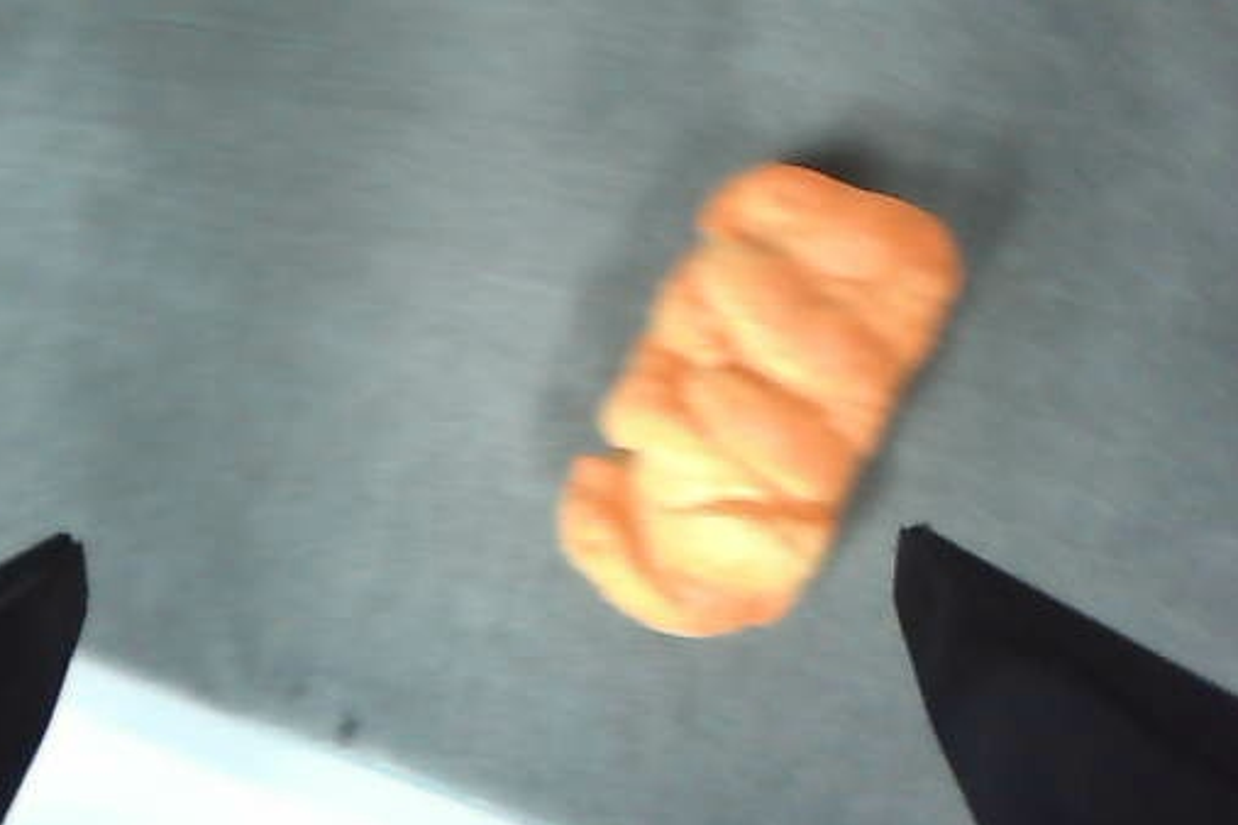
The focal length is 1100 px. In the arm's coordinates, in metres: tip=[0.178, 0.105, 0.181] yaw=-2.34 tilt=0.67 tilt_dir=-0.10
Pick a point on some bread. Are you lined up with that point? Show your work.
Bread: at (763, 399)
Where the gripper would land if it went straight down: (739, 516)
Offset right in the image ~ 0.005 m
Offset up in the image ~ 0.024 m
Image right, in the arm's axes = (cos(yaw), sin(yaw)) = (cos(-2.34), sin(-2.34)) = (-0.696, -0.718)
Image up, in the arm's axes = (-sin(yaw), cos(yaw)) = (0.718, -0.696)
Move = offset right * image right + offset up * image up = 0.005 * (-0.696, -0.718) + 0.024 * (0.718, -0.696) = (0.014, -0.020) m
New position = tip + move = (0.178, 0.105) + (0.014, -0.020) = (0.192, 0.085) m
Distance to move = sqrt(0.014**2 + (-0.020)**2) = 0.024 m
Lined up (within 0.02 m)? 0.024 >= 0.02, so no
